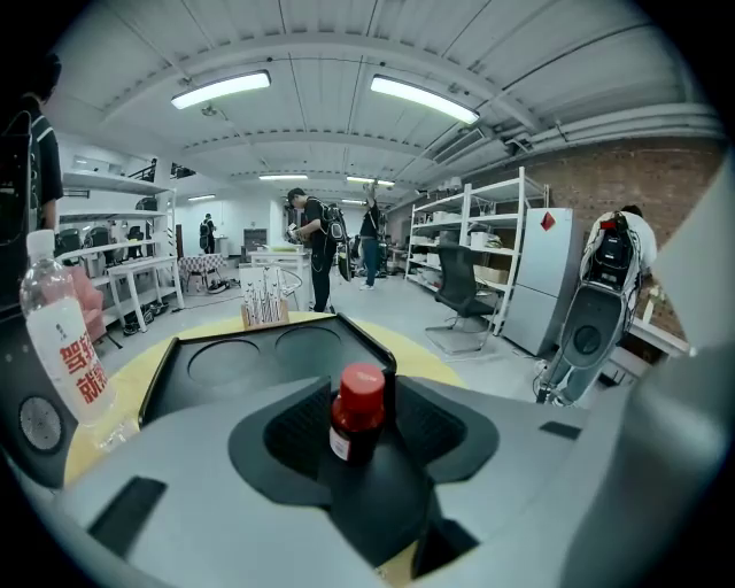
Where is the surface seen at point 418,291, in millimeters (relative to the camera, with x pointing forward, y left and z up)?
(3696, -1101, 59)

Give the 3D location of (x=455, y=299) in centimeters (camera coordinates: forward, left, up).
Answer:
(154.8, -82.8, -5.1)

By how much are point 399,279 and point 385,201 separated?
7.964 ft

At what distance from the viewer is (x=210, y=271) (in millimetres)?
2542

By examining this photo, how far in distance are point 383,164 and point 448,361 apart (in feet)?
14.261

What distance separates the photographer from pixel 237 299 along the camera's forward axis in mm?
2323

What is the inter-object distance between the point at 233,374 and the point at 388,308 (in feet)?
8.370

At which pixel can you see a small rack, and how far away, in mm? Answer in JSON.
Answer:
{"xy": [263, 307], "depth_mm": 347}

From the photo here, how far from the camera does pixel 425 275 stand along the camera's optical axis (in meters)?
3.608

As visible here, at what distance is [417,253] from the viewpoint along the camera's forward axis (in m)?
4.489

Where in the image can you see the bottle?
(357, 411)

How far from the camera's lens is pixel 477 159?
234.4cm

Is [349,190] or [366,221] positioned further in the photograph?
[349,190]

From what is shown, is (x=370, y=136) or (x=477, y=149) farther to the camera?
(x=370, y=136)

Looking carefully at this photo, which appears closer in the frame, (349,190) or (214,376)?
(214,376)

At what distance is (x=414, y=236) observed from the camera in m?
4.399

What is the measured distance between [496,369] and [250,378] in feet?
6.173

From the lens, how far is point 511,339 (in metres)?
1.664

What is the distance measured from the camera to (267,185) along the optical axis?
411.1 centimetres
